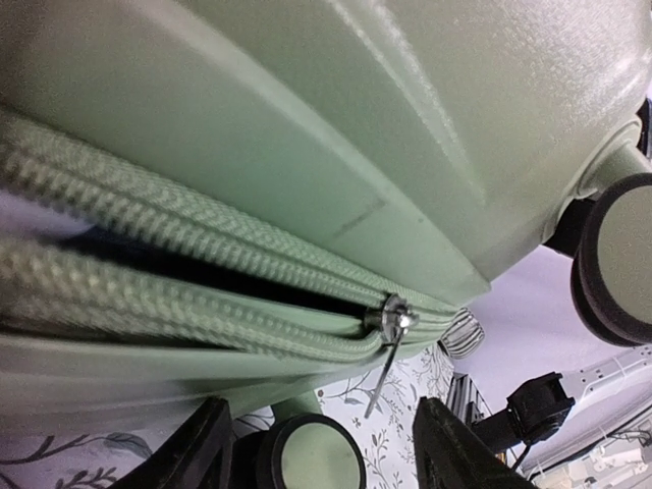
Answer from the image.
> Say whether point x=251, y=431 sits closer to the lens than point x=465, y=44 does.
[A] No
[B] Yes
A
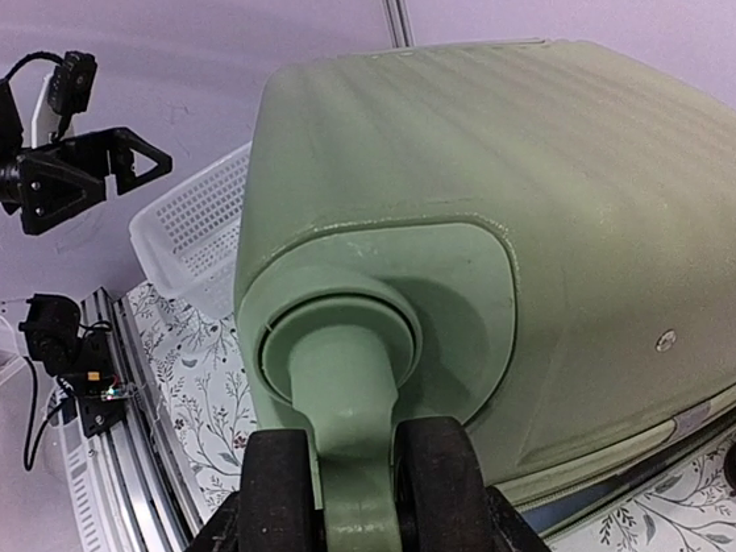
> Say whether point x=257, y=244 sits closer to the lens than point x=374, y=369 does.
[A] No
[B] Yes
A
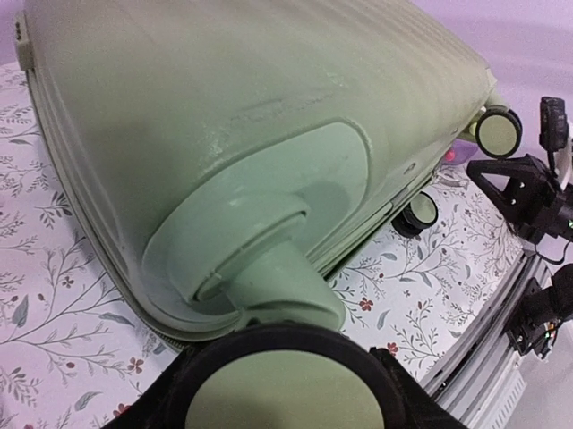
> Say whether point x=372, y=131 sits closer to the lens than point x=357, y=398 does.
[A] Yes
[B] No
B
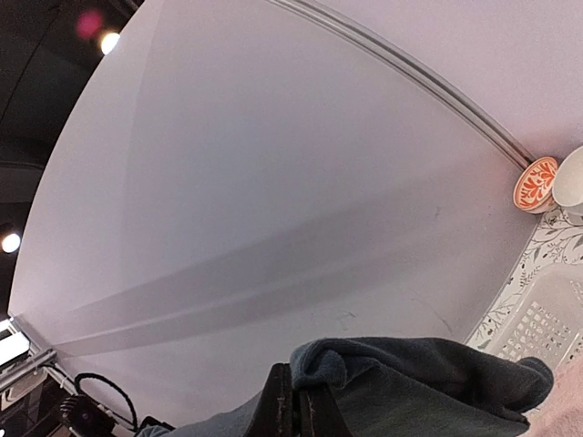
> Say whether point x=216, y=309 sits closer to the lens than point x=444, y=42 does.
[A] Yes
[B] No
B
